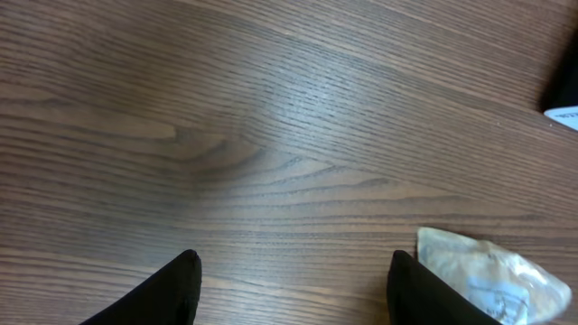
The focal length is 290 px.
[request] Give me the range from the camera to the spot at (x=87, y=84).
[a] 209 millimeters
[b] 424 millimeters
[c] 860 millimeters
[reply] a
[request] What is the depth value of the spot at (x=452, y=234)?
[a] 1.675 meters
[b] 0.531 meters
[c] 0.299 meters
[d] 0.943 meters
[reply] c
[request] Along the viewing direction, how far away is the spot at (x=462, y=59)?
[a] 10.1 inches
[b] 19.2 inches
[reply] a
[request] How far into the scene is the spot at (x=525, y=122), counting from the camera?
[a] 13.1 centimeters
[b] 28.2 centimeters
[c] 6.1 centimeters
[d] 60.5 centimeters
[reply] b
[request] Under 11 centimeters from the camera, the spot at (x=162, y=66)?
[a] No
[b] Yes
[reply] a
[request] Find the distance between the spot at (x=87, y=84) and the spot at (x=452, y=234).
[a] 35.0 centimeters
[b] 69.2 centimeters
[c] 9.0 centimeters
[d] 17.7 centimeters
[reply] a
